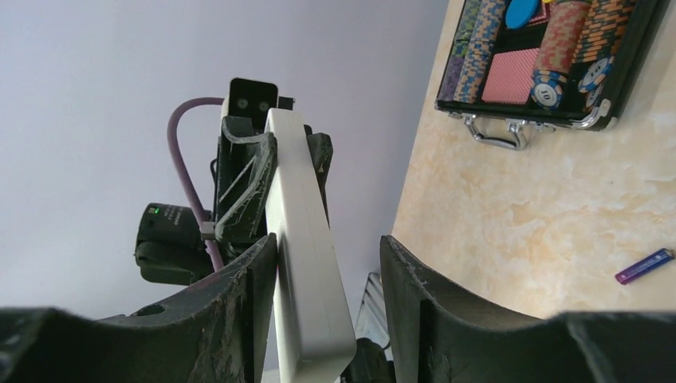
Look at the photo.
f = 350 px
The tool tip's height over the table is 28.9 centimetres.
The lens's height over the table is 33.0 centimetres.
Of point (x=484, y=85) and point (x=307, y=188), point (x=307, y=188) is higher.
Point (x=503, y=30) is 2.2 centimetres above the table.
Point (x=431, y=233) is 0.0 centimetres above the table.
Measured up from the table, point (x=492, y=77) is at 2.3 centimetres.
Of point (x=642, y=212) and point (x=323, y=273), point (x=323, y=273) is higher.
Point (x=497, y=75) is 2.2 centimetres above the table.
